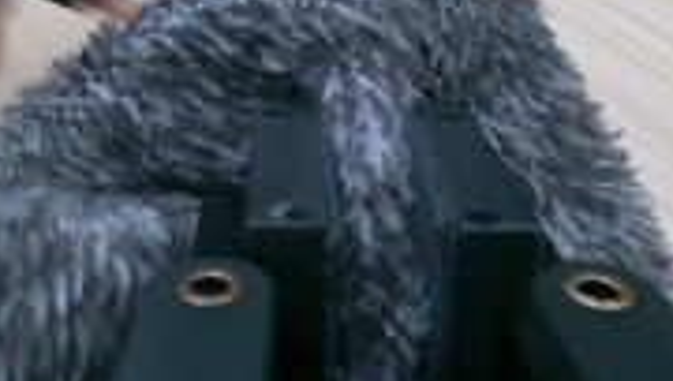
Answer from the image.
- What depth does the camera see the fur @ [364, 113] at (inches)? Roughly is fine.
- Depth: 4 inches.
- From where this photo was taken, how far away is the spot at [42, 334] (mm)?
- Looks like 85 millimeters.
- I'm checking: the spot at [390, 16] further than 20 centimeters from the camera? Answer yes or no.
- no
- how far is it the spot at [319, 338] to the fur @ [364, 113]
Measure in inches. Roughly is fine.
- roughly 1 inch
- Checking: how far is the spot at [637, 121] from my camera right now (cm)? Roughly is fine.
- 31 centimeters.
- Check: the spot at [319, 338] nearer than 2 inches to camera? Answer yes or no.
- no
